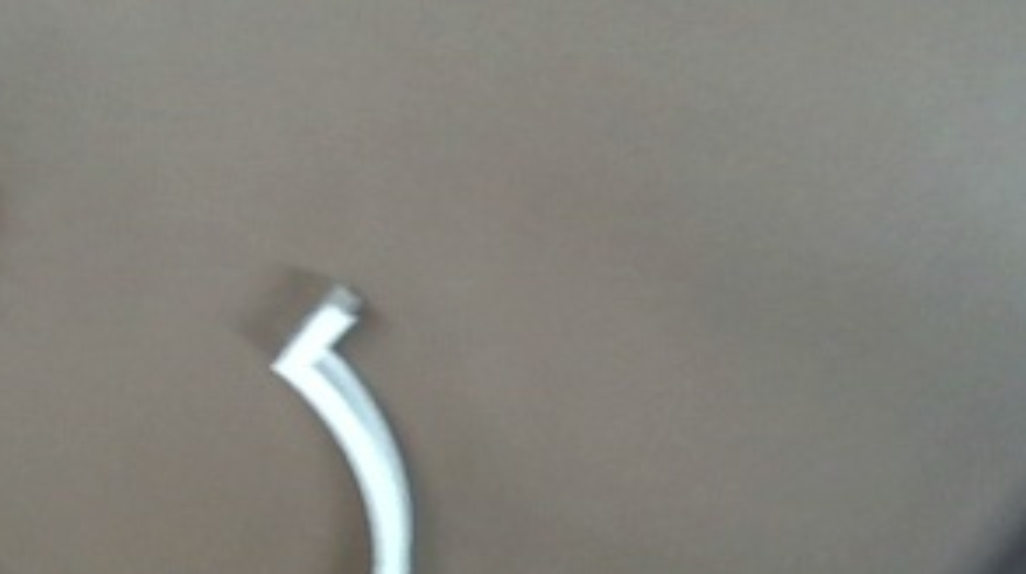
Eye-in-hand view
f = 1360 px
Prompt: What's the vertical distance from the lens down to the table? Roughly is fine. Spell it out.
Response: Thirty-nine centimetres

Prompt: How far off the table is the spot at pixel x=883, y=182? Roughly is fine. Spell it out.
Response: Zero centimetres

